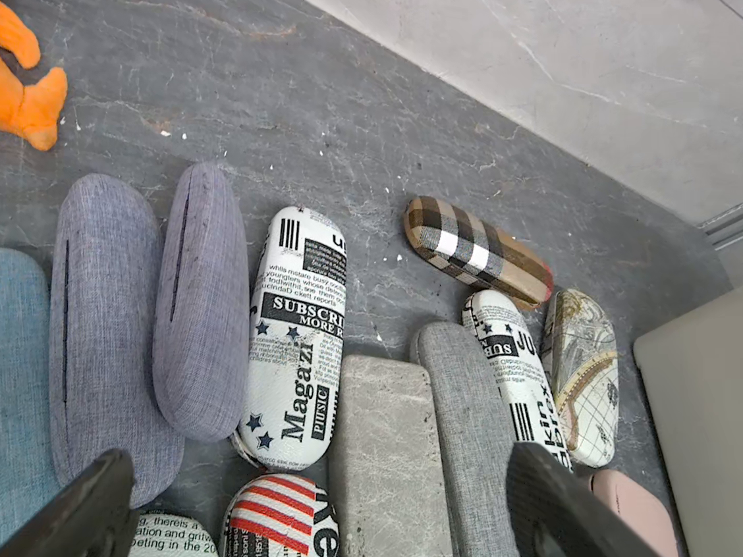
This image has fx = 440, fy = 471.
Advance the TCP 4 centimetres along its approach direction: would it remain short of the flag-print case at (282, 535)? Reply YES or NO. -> YES
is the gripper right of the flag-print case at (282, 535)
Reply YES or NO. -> YES
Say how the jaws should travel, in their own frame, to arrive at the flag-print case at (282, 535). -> left by 2.0 centimetres, down by 13.0 centimetres and forward by 6.5 centimetres
